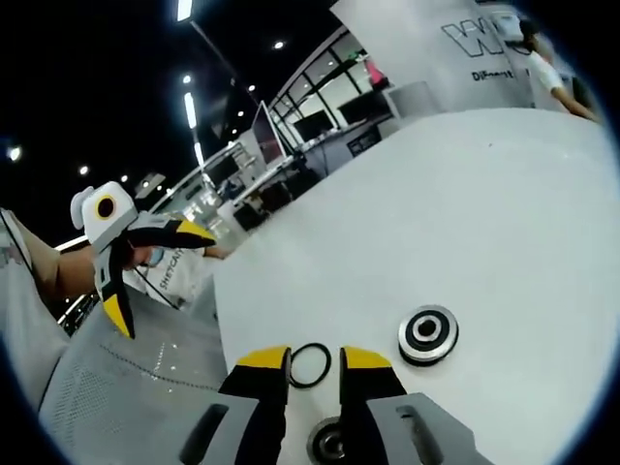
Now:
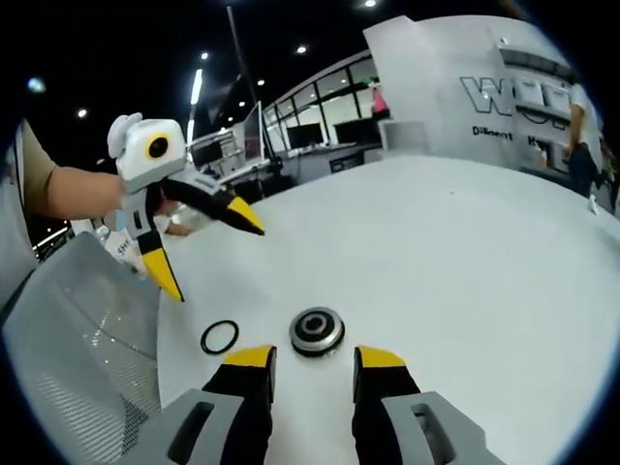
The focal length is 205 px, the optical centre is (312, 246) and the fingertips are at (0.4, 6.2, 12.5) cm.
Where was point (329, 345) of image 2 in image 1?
[446, 351]
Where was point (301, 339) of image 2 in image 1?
[414, 348]
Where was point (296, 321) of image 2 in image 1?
[406, 326]
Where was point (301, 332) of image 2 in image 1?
[413, 340]
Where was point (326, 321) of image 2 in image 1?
[441, 323]
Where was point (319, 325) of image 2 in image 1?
[433, 328]
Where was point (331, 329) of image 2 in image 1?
[447, 332]
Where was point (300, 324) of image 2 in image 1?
[411, 329]
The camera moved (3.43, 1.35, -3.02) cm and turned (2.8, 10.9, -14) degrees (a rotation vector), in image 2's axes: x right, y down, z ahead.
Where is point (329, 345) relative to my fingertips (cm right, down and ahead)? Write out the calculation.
Match in image 1: (446, 351)
Lens distortion: too large to triangulate
Depth: about 13.6 cm
Right of the camera: about 1.3 cm
Down from the camera: about 7.2 cm
From the fingertips = (right, down, depth) - fingertips = (1.3, 7.2, 13.6) - (0.4, 6.2, 12.5) = (0.9, 1.0, 1.1) cm
If I closed now, would that point be between the fingertips? maybe
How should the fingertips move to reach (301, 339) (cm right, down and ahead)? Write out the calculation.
Match in image 1: (414, 348)
Lens distortion: too large to triangulate
Depth: about 14.2 cm
Right of the camera: about -0.8 cm
Down from the camera: about 7.0 cm
From the fingertips = (right, down, depth) - fingertips = (-0.8, 7.0, 14.2) - (0.4, 6.2, 12.5) = (-1.2, 0.8, 1.7) cm
If I closed now, would that point be between the fingertips? no
